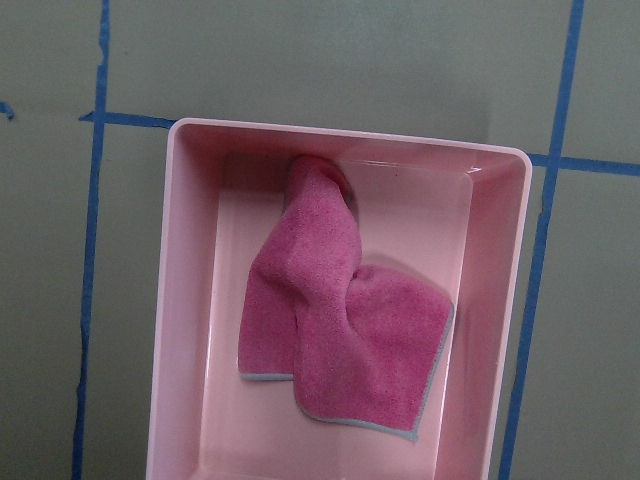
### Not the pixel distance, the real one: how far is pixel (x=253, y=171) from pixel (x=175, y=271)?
12.2 cm.

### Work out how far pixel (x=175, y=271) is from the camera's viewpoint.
34.7 cm.

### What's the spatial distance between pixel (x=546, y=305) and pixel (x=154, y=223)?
36.7 cm.

